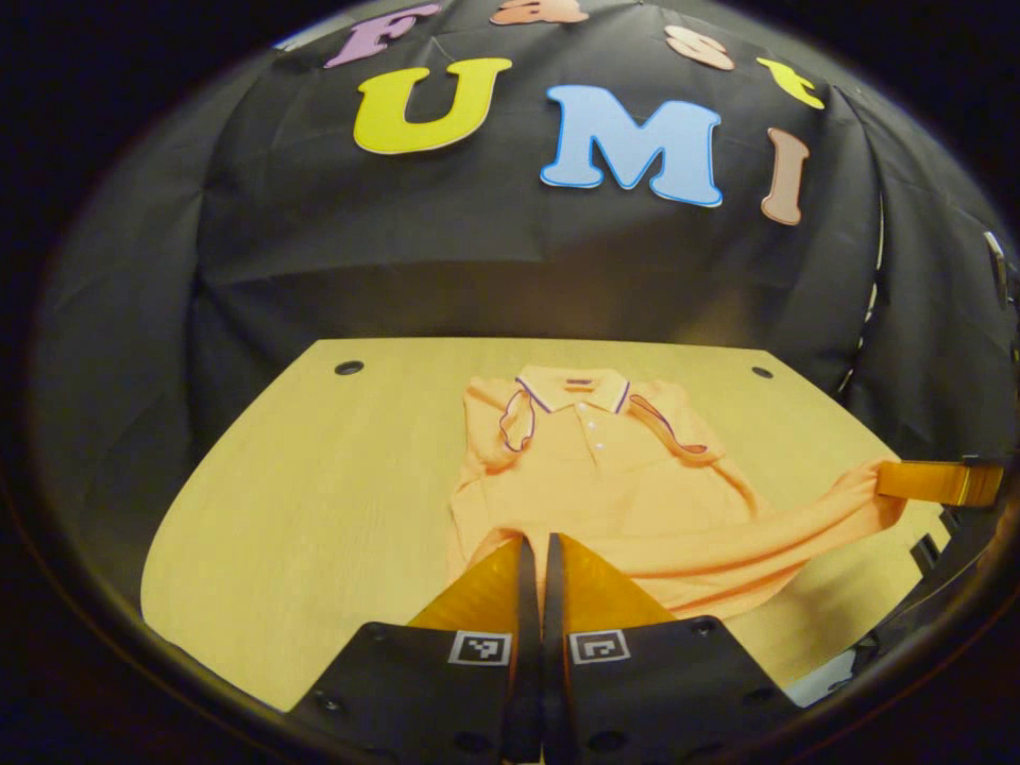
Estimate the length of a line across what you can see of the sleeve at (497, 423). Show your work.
True span ≈ 9.2 cm
Edges: (465, 423), (534, 423)
Apparent span = 534 - 465 = 69 px
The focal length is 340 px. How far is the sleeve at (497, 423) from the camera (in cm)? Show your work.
Depth = focal length · true span / apparent span = 340 · 9.2 / 69 = 45.3 cm
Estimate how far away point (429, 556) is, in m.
0.262
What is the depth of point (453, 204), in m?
0.565
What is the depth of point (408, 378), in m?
0.554
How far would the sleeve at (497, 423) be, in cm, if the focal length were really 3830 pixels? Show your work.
Depth = focal length · true span / apparent span = 3830 · 9.2 / 69 = 510.7 cm
